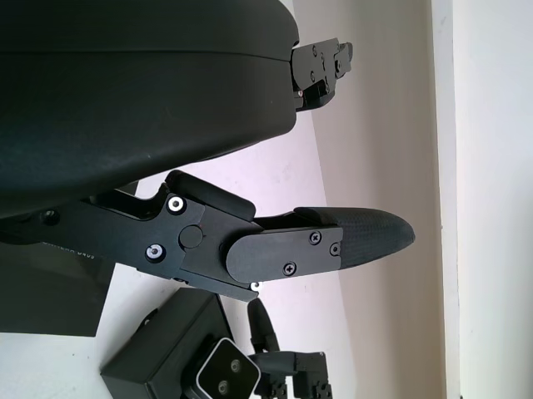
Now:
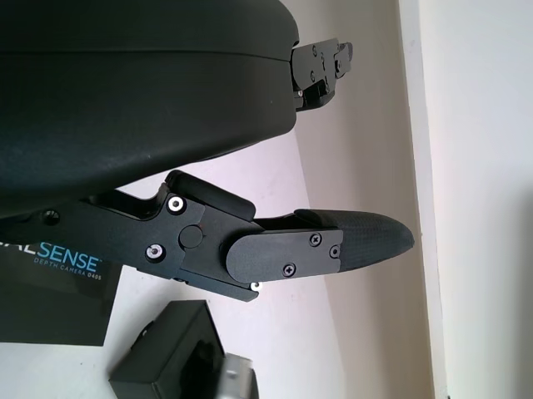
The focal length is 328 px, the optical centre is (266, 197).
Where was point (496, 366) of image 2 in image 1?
[515, 370]
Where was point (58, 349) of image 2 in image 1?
[46, 338]
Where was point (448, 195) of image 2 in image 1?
[472, 187]
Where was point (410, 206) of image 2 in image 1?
[431, 198]
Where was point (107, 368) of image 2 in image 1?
[101, 360]
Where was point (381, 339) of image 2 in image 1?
[393, 336]
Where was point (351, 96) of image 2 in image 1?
[373, 78]
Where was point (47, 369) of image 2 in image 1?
[32, 360]
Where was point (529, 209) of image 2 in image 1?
out of view
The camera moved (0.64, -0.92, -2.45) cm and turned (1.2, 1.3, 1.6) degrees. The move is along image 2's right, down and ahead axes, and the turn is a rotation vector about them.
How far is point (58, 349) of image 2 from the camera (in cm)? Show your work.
Same point in image 1: (46, 338)
Lens distortion: small
With the camera's turn undone = (46, 338) rotated by (-1.2, -1.3, -1.6) degrees = (37, 355)
Disparity in x = 37 − 58 = -21 px
Pixels from centre = 37 − 266 = -229 px
Depth = (focal length × move right − pixels from centre × move ahead) ÷ disparity = (328 × 0.64 − (-229) × (-2.45)) ÷ (-21) = (209.92 − 561.05) ÷ (-21) = -351.13 ÷ (-21) = 16.7 cm
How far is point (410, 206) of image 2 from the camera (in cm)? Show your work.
Same point in image 1: (431, 198)
Lens distortion: small
With the camera's turn undone = (431, 198) rotated by (-1.2, -1.3, -1.6) degrees = (422, 200)
Disparity in x = 422 − 410 = 12 px
Pixels from centre = 422 − 266 = 156 px
Depth = (focal length × move right − pixels from centre × move ahead) ÷ disparity = (328 × 0.64 − 156 × (-2.45)) ÷ 12 = (209.92 − (-382.2)) ÷ 12 = 592.12 ÷ 12 = 49.3 cm
